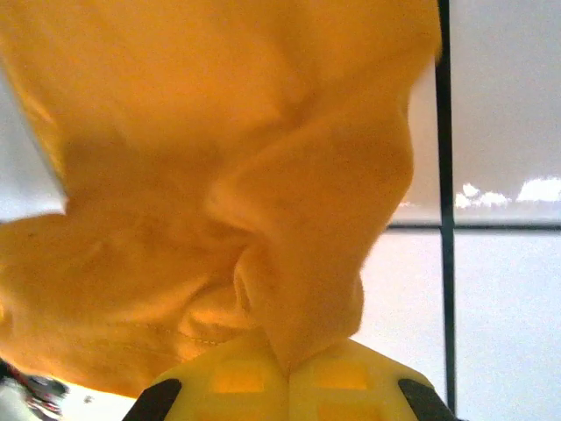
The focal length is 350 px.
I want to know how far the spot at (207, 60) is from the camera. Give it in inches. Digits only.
4.8
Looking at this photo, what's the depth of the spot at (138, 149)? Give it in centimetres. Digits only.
15.3
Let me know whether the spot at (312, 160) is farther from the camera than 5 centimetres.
Yes
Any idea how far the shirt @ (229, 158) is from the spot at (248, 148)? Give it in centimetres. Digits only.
1.0
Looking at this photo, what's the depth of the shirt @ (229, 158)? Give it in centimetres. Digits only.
13.4
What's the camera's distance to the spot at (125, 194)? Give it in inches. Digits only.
6.5
